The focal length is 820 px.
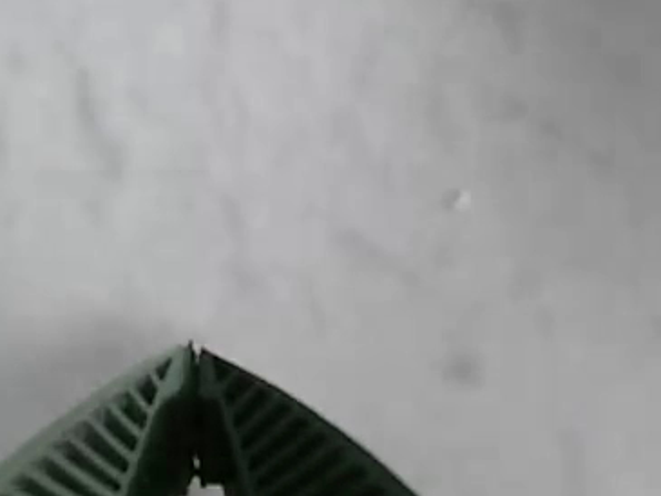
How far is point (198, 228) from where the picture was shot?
0.16 metres

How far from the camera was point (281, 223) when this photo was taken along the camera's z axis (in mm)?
159

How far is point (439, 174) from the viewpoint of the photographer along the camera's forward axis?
160 millimetres

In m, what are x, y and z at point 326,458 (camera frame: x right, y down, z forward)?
(-0.001, 0.025, 0.101)

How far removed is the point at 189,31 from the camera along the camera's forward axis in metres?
0.16

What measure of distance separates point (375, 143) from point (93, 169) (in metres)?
0.06

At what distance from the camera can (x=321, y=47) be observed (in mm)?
160

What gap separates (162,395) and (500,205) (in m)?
0.08

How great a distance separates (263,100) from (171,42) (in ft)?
0.07

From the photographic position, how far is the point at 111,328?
157mm

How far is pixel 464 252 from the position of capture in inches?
6.29

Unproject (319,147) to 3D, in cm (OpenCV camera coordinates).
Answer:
(-0.2, -1.9, 16.0)

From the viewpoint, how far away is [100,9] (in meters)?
0.16

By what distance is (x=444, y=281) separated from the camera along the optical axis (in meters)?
0.16

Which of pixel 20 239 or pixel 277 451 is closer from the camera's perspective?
pixel 277 451

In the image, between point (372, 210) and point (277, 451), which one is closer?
point (277, 451)

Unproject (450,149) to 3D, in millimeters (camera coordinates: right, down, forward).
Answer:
(23, -19, 160)

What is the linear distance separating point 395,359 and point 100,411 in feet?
0.22

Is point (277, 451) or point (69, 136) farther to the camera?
point (69, 136)

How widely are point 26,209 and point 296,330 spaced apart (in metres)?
0.06

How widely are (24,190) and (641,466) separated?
0.411ft
